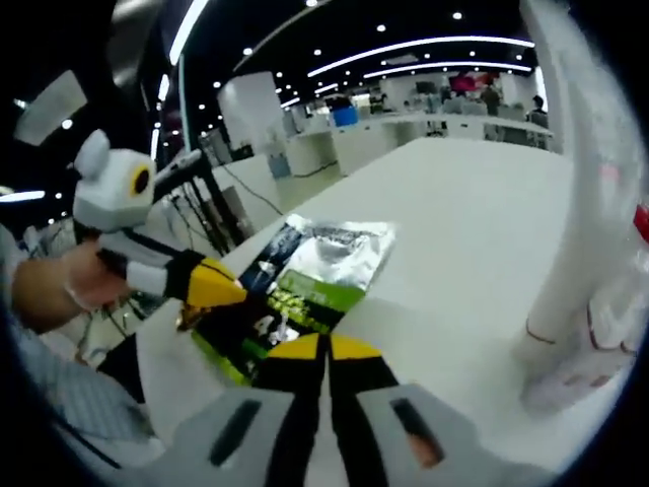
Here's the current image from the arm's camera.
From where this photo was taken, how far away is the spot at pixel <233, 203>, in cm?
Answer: approx. 169.6 centimeters
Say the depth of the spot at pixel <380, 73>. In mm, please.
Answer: approx. 3935 millimeters
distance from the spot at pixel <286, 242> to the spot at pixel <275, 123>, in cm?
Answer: approx. 380.1 centimeters
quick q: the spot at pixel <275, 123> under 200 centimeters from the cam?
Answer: no
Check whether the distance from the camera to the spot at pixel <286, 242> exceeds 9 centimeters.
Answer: yes
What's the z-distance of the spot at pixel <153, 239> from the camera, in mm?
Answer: approx. 146 millimeters
